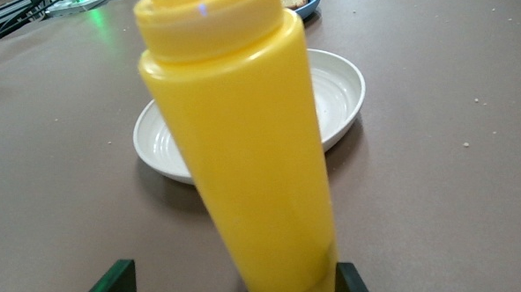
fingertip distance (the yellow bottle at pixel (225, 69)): 0.116 m
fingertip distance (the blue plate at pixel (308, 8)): 0.403 m
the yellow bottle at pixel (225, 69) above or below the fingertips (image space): above
